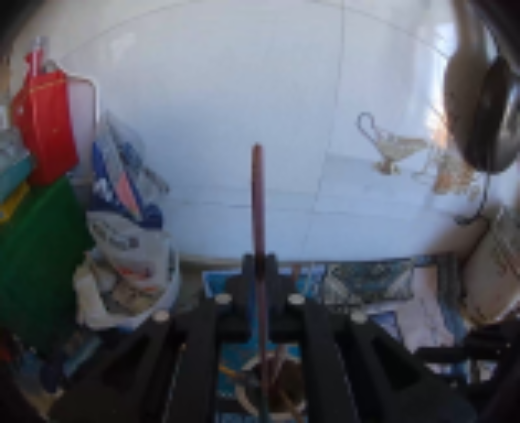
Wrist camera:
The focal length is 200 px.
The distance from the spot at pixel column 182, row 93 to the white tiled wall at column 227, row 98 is 58 mm.
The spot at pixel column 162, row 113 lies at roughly 215 mm from the camera.
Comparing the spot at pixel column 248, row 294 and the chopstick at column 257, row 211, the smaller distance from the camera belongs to the spot at pixel column 248, row 294.
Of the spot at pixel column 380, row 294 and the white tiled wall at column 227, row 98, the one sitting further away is the spot at pixel column 380, row 294.
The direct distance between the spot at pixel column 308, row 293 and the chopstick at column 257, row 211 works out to 307 mm.
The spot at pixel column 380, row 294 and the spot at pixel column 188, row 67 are 528 mm apart.
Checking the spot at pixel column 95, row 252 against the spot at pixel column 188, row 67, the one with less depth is the spot at pixel column 188, row 67.
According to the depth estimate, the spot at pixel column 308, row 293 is 366 mm from the camera.
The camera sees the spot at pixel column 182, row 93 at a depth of 201 mm.
